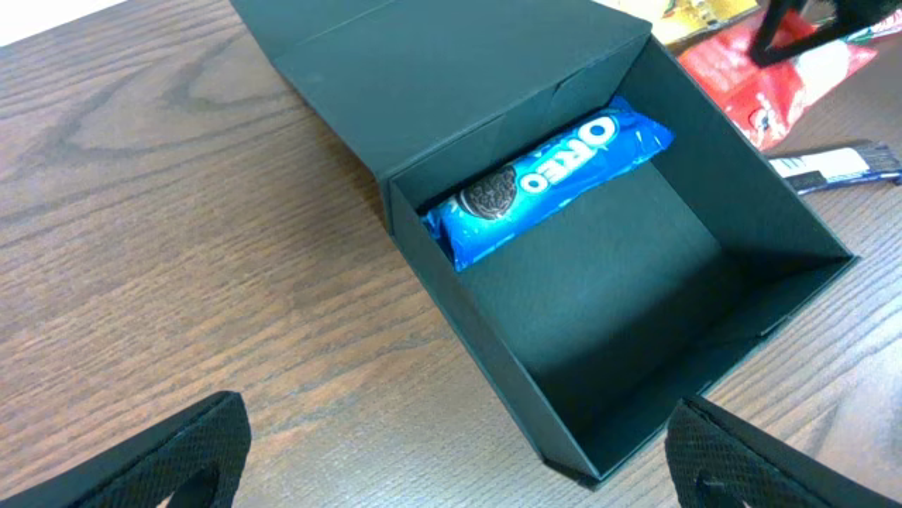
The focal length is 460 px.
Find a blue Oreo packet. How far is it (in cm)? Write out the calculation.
Position in the image: (618, 138)
Endpoints: (531, 152), (563, 205)
Apparent size = sqrt((563 - 531)^2 + (205 - 152)^2) = 62 px
Actual size ≈ 4.0 cm
Distance from the camera = focal length * actual size / apparent size = 460 * 4.0 / 62 = 29.7 cm
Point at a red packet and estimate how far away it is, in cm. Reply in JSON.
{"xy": [765, 96], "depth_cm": 33.2}
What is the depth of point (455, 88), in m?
0.280
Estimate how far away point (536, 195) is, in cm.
28.8
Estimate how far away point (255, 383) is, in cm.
27.9
